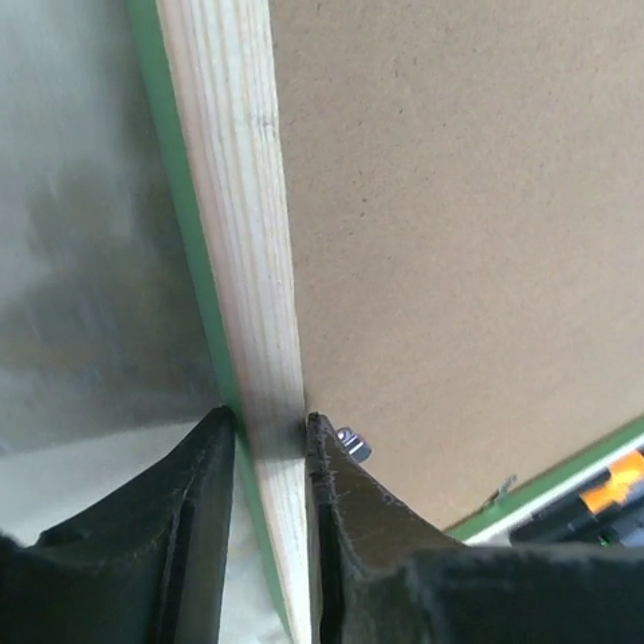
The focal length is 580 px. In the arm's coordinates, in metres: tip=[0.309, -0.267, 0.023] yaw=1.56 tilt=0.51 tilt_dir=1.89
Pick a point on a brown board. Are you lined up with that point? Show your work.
Brown board: at (574, 164)
Where the gripper would land: (270, 422)
Offset right in the picture ~ 0.090 m
Offset up in the picture ~ 0.052 m
Picture right, in the arm's axes = (cos(yaw), sin(yaw)) = (cos(1.56), sin(1.56)) = (0.011, 1.000)
Picture up, in the arm's axes = (-sin(yaw), cos(yaw)) = (-1.000, 0.011)
Move = offset right * picture right + offset up * picture up = 0.090 * (0.011, 1.000) + 0.052 * (-1.000, 0.011) = (-0.051, 0.091) m
Goal = tip + move = (0.309, -0.267) + (-0.051, 0.091) = (0.258, -0.176) m
Distance to move = sqrt((-0.051)**2 + 0.091**2) = 0.104 m
Lined up (within 0.02 m)? 0.104 >= 0.02, so no
